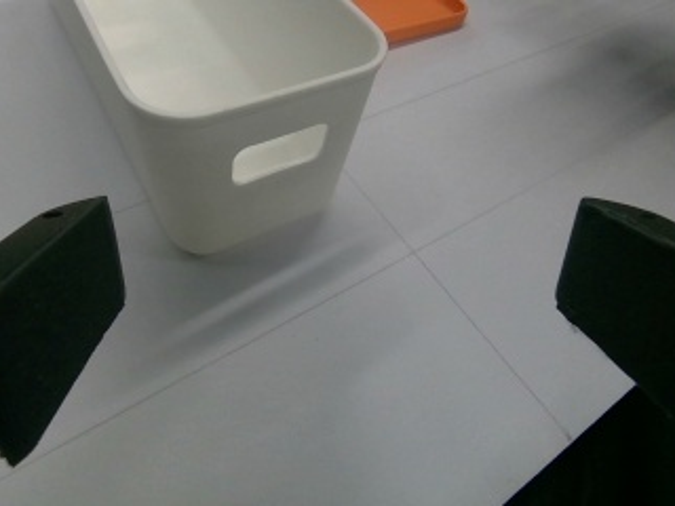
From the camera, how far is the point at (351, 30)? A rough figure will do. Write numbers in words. one hundred eighty-three millimetres
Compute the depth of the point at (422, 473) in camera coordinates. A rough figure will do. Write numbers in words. one hundred eighty-two millimetres
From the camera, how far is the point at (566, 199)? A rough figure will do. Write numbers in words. two hundred seventy-eight millimetres
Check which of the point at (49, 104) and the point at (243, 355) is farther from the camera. the point at (49, 104)
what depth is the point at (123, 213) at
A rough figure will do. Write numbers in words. two hundred twenty-two millimetres
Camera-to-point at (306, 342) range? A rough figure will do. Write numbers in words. two hundred three millimetres
